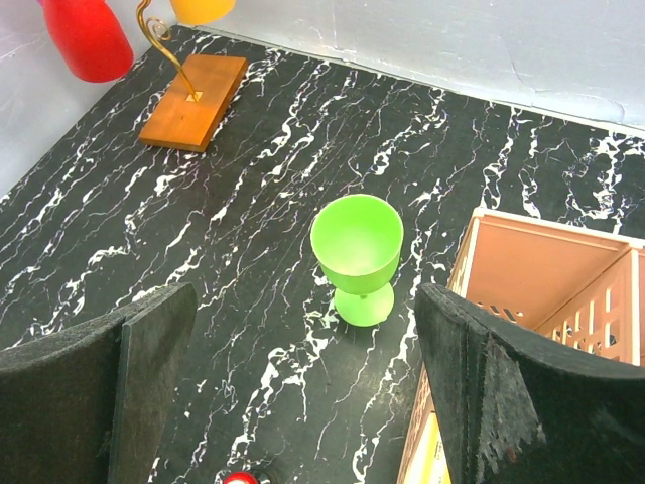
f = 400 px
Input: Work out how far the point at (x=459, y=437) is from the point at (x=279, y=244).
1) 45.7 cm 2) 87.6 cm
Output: 1) 45.7 cm
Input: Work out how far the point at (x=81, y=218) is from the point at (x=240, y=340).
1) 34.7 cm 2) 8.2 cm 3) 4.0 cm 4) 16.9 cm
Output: 1) 34.7 cm
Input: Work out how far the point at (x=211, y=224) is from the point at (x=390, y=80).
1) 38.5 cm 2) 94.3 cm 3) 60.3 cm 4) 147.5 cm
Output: 1) 38.5 cm
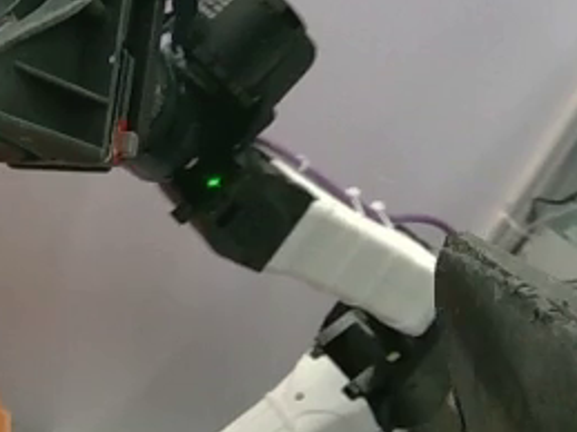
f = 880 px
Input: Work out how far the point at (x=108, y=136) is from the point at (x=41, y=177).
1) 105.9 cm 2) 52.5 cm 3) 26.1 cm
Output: 2) 52.5 cm
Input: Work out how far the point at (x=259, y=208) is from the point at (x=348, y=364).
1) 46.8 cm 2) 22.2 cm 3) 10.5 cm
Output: 2) 22.2 cm
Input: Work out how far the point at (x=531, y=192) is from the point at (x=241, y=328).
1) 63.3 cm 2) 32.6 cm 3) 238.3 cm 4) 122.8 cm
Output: 2) 32.6 cm
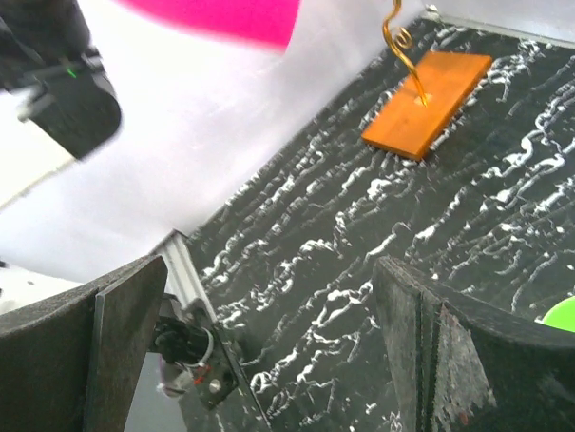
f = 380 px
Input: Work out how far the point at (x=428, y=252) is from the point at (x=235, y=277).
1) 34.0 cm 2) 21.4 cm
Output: 1) 34.0 cm
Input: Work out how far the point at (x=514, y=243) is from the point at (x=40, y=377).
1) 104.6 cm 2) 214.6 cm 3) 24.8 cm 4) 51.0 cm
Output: 4) 51.0 cm
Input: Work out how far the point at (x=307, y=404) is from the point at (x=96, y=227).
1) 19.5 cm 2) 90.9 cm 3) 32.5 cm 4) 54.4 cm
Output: 4) 54.4 cm
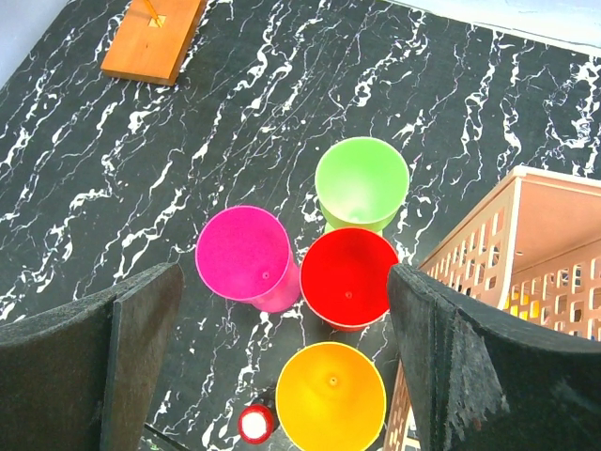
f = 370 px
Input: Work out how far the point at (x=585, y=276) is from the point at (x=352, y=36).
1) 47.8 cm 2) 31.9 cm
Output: 1) 47.8 cm
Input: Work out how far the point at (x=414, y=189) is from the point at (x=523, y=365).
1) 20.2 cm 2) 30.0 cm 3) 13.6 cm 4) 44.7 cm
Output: 4) 44.7 cm
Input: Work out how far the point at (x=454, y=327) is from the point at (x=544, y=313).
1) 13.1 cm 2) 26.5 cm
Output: 2) 26.5 cm
